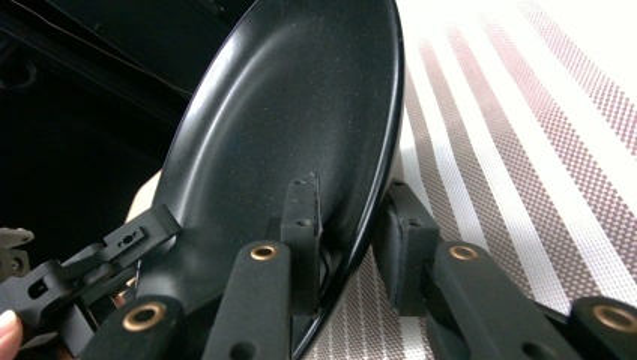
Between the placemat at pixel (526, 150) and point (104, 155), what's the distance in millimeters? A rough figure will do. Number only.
1724
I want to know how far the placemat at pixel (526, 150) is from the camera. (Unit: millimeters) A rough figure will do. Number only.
172
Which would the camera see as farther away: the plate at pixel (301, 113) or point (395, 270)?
plate at pixel (301, 113)
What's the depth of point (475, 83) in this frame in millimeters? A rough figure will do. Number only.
212
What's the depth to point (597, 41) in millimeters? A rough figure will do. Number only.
170
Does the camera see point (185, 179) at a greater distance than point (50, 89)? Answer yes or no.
No
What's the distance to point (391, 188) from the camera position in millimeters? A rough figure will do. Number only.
90
